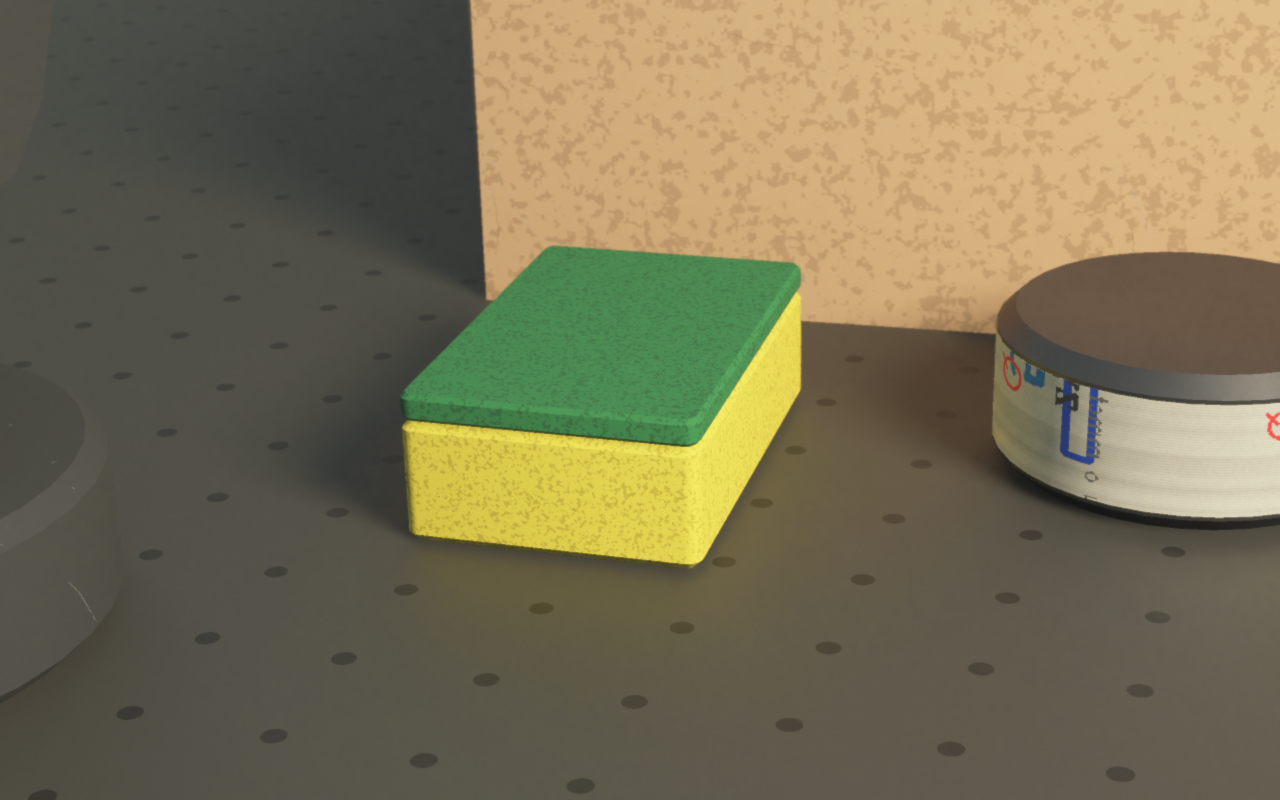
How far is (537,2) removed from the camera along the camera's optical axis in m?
0.566

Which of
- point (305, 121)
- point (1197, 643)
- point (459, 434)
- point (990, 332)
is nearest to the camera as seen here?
point (1197, 643)

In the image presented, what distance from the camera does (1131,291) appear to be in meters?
0.494

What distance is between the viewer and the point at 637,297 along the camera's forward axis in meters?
0.503

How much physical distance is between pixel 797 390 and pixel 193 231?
0.223 m

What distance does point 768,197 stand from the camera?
57.0cm

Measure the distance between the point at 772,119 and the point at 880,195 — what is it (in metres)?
0.034

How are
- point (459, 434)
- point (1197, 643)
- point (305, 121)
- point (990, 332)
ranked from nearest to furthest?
1. point (1197, 643)
2. point (459, 434)
3. point (990, 332)
4. point (305, 121)

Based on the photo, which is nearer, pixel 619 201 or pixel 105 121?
pixel 619 201

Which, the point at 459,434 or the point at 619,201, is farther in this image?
the point at 619,201

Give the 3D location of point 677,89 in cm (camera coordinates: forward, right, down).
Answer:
(56.5, 1.0, -7.9)

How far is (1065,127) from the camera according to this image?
0.544 metres

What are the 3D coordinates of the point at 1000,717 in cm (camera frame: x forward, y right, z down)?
(39.5, 6.4, 5.7)

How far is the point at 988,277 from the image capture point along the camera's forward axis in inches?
22.19

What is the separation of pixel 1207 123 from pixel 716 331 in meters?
0.142

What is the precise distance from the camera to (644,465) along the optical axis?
44.3 centimetres

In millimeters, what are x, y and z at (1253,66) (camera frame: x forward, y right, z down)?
(527, 146, -80)

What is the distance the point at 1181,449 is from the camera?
0.451m

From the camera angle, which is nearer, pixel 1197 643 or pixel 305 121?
pixel 1197 643

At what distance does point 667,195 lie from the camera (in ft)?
1.893

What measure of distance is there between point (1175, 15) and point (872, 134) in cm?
7.9

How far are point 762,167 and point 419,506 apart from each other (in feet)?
0.508

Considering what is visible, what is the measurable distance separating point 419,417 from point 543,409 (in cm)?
2.7
